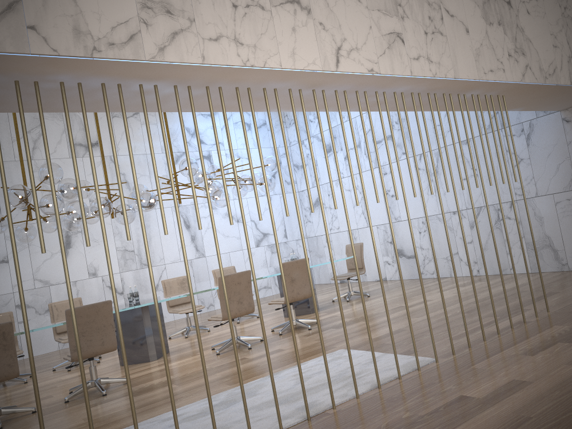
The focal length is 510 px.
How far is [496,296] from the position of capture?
7.04m

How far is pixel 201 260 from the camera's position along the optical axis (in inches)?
461

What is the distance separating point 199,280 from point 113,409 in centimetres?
678

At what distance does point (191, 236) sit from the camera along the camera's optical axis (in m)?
11.7

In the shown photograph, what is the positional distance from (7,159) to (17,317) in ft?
9.91

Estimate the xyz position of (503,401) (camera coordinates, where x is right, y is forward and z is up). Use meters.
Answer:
(1.42, 3.32, -1.23)

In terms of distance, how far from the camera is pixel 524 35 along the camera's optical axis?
5.60 m

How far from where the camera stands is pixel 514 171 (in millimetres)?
5579

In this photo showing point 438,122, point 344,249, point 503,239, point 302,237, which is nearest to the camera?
point 302,237

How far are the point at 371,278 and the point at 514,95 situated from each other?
6396 mm

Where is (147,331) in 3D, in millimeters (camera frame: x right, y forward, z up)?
(-1891, 6946, -1601)

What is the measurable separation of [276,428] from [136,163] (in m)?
8.69

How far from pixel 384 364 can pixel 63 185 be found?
461 cm

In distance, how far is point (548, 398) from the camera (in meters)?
3.23

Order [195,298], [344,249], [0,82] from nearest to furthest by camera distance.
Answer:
[0,82], [195,298], [344,249]

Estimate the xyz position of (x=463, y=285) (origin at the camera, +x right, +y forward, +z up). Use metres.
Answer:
(2.99, 8.57, -1.20)

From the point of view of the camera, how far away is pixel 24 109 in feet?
11.4

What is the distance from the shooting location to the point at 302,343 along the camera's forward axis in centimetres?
629

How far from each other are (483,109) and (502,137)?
2.41 metres

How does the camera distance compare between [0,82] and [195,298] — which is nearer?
[0,82]

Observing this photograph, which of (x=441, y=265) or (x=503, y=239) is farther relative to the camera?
(x=441, y=265)

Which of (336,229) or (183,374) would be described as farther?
(336,229)

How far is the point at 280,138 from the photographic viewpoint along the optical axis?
532 inches
